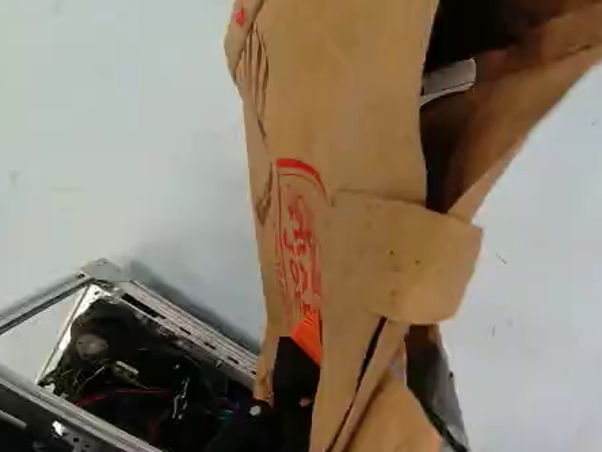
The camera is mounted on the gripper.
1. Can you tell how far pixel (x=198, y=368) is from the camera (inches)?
Roughly 21.5 inches.
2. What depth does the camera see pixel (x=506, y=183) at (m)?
Roughly 0.542 metres.
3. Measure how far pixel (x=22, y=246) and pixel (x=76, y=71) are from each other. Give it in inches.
Roughly 13.4 inches.
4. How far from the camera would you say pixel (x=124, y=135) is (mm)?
Roughly 585 millimetres.
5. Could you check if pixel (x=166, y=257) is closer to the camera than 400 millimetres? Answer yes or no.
No.
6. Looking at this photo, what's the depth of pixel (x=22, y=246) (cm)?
Roughly 64.4 centimetres.
